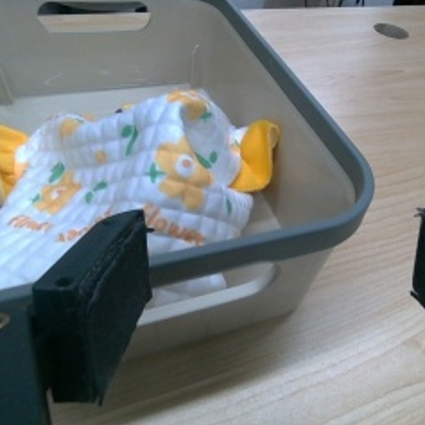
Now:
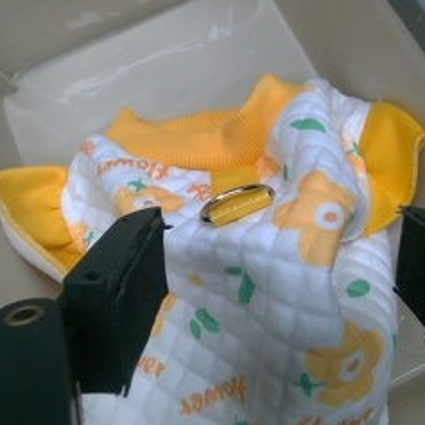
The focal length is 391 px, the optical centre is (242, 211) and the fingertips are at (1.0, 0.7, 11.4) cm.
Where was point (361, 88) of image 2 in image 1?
[247, 121]
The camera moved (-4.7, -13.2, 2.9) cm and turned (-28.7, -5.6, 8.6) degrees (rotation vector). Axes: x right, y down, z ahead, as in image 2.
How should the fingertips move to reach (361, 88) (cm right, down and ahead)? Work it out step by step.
In image 1: (247, 121)
Lens distortion: small
Corrected for the turn = (247, 121) rotated by (28.7, 5.6, -8.6) degrees = (258, -140)
Disparity in y = -140 - 88 = -228 px
Pixels from centre = -140 - 211 = -351 px
Depth = (focal length * move down - pixels from centre * move ahead) / disparity = (391 * (-13.2) - (-351) * 2.9) / (-228) = (-5161.2 - (-1017.9)) / (-228) = -4143.3 / (-228) = 18.2 cm
Right of the camera = (x - centre x) * depth / focal length = (361 - 242) * 18.2 / 391 = 5.5 cm
Down from the camera = (y - centre y) * depth / focal length = (88 - 211) * 18.2 / 391 = -5.7 cm
From the fingertips = (right, down, depth) - fingertips = (5.5, -5.7, 18.2) - (1.0, 0.7, 11.4) = (4.5, -6.4, 6.8) cm
Between the fingers? no
